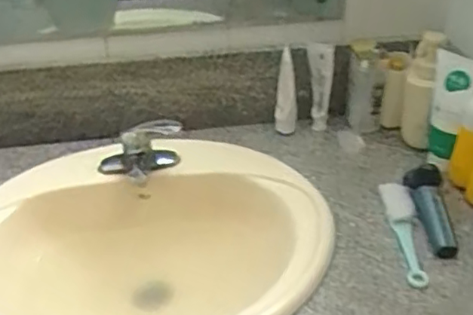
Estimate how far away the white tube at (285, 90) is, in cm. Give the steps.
Edges: (286, 45), (286, 134)
Actual size parallel to the image plane: about 15.7 cm
Apparent size = 134 - 45 = 89 px
Focal length: about 580 px
Distance = focal length * actual size / apparent size = 580 * 15.7 / 89 = 102.3 cm
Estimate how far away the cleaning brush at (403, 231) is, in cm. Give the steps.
Edges: (391, 183), (423, 288)
Actual size parallel to the image plane: about 15.5 cm
Apparent size = sqrt((423 - 391)^2 + (288 - 183)^2) = 110 px
Distance = focal length * actual size / apparent size = 580 * 15.5 / 110 = 81.7 cm
